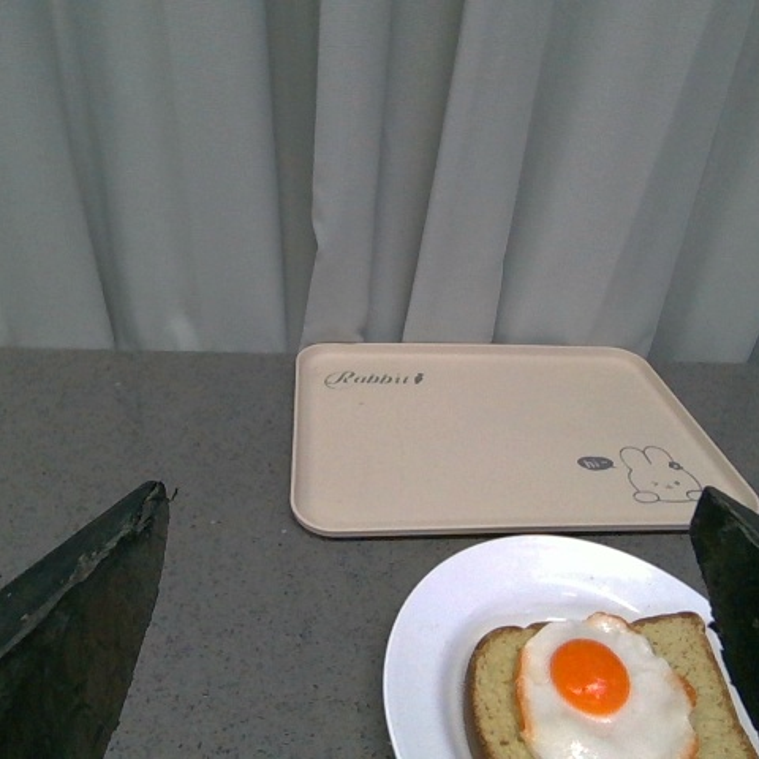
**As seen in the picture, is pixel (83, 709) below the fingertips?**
Yes.

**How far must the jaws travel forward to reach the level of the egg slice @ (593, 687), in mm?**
120mm.

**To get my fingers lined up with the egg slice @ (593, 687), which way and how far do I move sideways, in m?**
Right by 0.105m.

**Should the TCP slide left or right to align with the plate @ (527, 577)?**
Right.

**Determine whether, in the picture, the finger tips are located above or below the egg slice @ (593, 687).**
Above.

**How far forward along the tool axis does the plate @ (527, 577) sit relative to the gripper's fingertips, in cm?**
21.6cm.

